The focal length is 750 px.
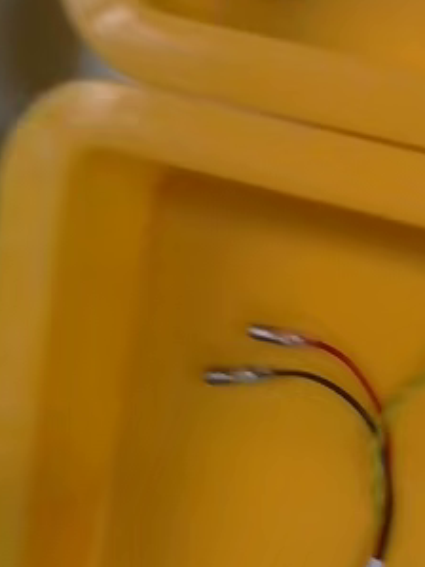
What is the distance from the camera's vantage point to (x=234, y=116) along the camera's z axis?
17.2 centimetres

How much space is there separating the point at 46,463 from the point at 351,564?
0.113 meters

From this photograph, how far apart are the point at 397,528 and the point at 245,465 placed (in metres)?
0.056

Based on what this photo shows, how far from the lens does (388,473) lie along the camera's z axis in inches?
9.42

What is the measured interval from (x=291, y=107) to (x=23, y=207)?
0.066 meters

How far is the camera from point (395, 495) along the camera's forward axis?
241 millimetres

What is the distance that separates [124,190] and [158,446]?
0.088m

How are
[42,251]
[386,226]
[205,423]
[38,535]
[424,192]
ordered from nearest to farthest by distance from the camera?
[424,192], [42,251], [38,535], [386,226], [205,423]

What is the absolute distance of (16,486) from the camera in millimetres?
198

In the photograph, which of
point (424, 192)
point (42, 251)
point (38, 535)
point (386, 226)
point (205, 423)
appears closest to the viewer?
point (424, 192)

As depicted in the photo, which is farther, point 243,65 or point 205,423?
point 205,423

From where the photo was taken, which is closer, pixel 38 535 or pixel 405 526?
pixel 38 535

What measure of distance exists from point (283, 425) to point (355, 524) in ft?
0.140

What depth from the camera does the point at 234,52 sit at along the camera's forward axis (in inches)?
6.71

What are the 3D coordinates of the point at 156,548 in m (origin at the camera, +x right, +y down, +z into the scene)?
(-0.020, 0.096, 0.262)

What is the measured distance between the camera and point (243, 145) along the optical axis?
17.2 centimetres

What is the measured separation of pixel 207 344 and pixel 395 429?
6.8 centimetres

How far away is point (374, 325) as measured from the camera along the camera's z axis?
0.235 m

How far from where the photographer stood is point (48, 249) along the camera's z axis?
18.5 cm

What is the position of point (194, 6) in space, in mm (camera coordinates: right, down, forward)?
(-4, -77, 226)

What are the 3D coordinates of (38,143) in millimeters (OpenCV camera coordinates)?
(-39, -31, 182)

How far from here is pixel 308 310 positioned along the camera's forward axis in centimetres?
23.9

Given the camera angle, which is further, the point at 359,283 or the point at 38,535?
the point at 359,283
